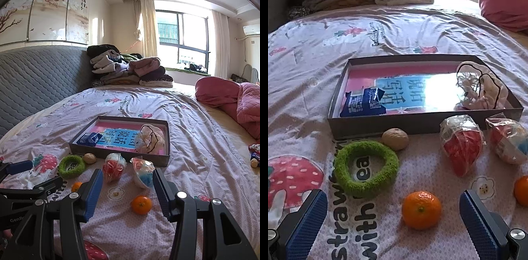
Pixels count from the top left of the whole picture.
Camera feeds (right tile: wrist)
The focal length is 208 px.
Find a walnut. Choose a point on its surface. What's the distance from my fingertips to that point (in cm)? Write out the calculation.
Where the fingertips would meet: pixel (394, 190), depth ≈ 13.1 cm
Walnut: pixel (395, 138), depth ≈ 25.5 cm
Ahead = object depth − fingertip depth = 25.5 − 13.1 = 12.4 cm
Right of the fingertips ≈ 0.1 cm
Down from the fingertips ≈ -3.2 cm
Distance = √(ahead² + right² + down²) = √(12.4² + 0.1² + (-3.2)²) = 12.8 cm
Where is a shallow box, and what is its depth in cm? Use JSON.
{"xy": [425, 122], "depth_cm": 28.2}
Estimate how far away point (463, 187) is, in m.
0.226
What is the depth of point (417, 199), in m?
0.195
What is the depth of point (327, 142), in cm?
28.6
